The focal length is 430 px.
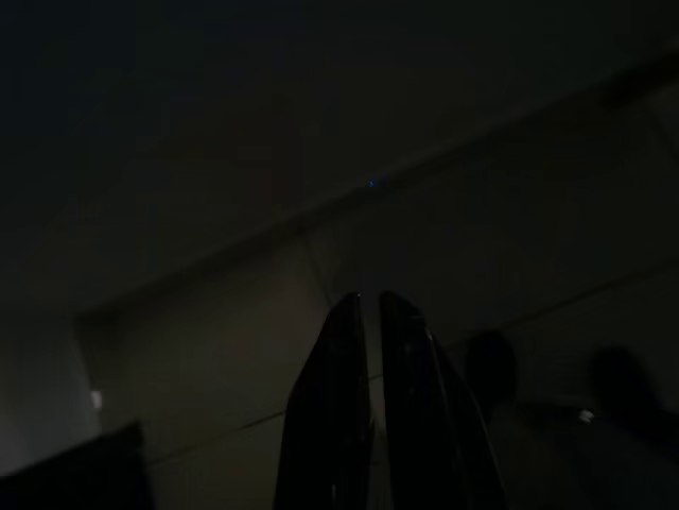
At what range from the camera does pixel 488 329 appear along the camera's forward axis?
648mm

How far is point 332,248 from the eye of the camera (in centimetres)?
73.5

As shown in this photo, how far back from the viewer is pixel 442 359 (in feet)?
0.258

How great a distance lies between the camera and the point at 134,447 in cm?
76.0

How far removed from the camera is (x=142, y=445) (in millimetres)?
773

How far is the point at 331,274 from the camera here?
0.731 m

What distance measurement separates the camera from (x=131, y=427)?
0.777 metres
